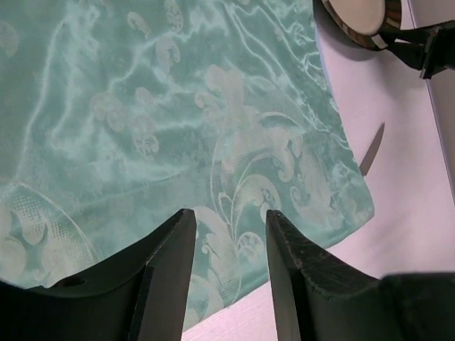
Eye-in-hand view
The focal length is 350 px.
**For the next grasp on the mint-green cloth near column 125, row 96, shift left or shift right?
[1] left
[2] right**
1

**How deep is the mint-green cloth relative to the fingertips, in the gripper's pointing direction?
[1] 20.1 centimetres
[2] 37.3 centimetres**
1

